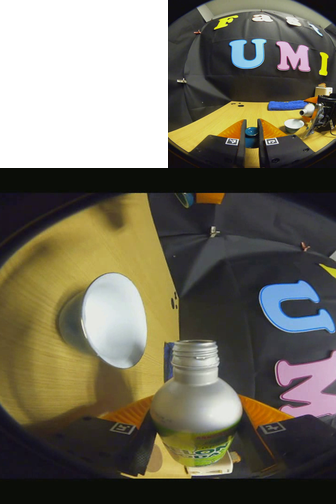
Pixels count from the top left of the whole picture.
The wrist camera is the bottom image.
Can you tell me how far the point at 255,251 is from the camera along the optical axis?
46.5 cm

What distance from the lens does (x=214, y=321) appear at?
0.547 metres

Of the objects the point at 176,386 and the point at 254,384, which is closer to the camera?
the point at 176,386

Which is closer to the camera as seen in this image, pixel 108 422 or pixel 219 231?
pixel 108 422

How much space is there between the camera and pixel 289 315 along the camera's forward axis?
40.4 cm

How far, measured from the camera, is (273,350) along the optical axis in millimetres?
423

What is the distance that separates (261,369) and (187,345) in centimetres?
47.9

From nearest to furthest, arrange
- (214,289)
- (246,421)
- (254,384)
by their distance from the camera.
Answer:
(246,421), (254,384), (214,289)

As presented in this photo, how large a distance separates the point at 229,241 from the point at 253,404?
25.88 inches

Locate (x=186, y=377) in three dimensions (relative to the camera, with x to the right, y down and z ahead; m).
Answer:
(0.010, 0.028, 0.082)

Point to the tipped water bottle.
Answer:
[196, 405]

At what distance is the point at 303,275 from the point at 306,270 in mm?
66

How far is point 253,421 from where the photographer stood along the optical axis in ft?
0.224

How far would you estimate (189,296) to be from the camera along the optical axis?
62.1 centimetres

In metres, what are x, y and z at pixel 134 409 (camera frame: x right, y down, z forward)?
(-0.030, 0.065, 0.103)

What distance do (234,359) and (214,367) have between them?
1.486ft

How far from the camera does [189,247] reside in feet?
1.727

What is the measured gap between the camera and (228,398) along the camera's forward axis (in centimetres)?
7.8
